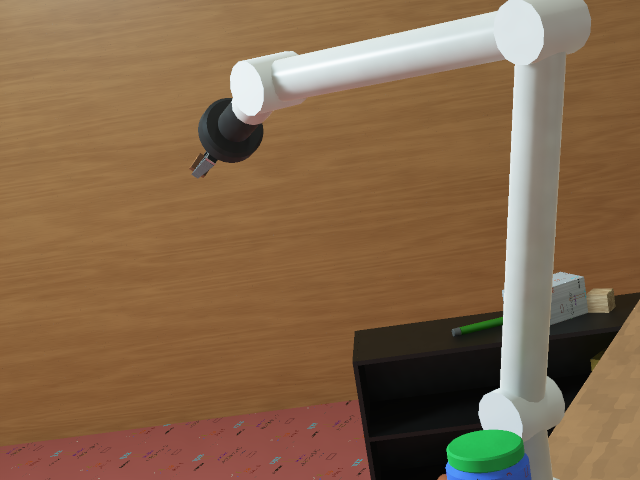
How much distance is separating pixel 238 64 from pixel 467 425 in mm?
1146

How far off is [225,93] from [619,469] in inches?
113.17

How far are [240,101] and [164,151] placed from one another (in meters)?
2.821

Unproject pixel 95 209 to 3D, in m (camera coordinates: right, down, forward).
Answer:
(-0.734, -0.100, 4.296)

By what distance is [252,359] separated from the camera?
438.6cm

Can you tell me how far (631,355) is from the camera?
184.7cm

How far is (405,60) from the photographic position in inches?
51.09

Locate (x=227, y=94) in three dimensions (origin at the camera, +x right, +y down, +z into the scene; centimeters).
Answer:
(-29.5, -46.4, 419.1)

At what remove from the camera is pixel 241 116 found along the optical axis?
1.503 metres

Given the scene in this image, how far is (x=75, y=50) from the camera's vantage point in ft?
13.722

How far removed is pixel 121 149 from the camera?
13.935ft

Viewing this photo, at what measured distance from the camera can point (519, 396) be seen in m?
1.333

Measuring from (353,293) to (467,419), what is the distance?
191.5cm

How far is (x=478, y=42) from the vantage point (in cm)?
123.4

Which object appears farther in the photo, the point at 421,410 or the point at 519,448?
the point at 421,410

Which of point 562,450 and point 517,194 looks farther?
point 562,450

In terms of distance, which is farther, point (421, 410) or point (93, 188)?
point (93, 188)

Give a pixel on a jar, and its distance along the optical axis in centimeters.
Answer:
(487, 457), 121.1 centimeters
